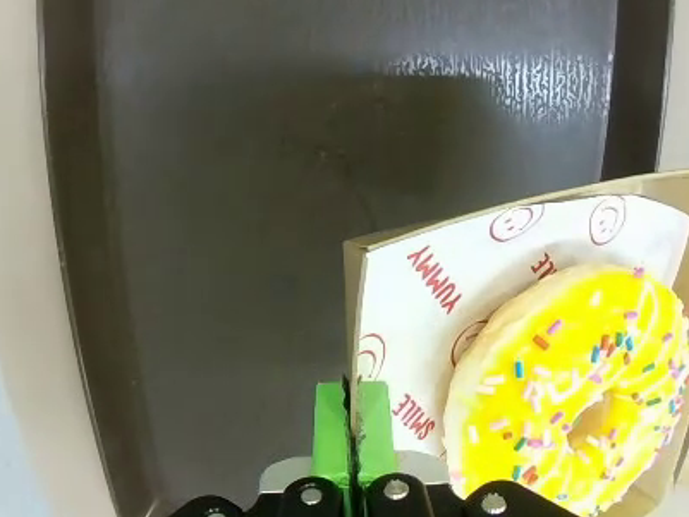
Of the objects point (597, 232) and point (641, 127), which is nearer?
point (597, 232)

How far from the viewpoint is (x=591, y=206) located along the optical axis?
154 millimetres

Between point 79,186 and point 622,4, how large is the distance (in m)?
0.279

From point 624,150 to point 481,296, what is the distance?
180mm

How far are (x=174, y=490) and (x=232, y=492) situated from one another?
38mm

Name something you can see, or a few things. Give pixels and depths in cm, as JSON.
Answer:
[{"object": "box", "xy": [542, 222], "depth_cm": 15.0}]

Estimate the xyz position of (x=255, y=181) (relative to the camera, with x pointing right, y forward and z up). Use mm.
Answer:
(-43, 294, 37)

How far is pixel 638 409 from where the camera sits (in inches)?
6.88

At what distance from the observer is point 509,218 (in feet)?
0.479

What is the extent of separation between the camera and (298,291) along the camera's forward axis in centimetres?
31.6

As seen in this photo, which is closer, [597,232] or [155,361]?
[597,232]

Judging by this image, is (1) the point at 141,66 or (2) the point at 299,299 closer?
(1) the point at 141,66

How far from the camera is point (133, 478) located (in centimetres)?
35.1

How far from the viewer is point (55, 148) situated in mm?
260

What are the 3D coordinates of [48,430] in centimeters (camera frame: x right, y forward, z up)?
(-18.4, 34.9, -10.9)

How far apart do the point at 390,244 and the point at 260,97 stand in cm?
16.7

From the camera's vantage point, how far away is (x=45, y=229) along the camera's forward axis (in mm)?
300

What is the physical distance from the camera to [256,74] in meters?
0.275
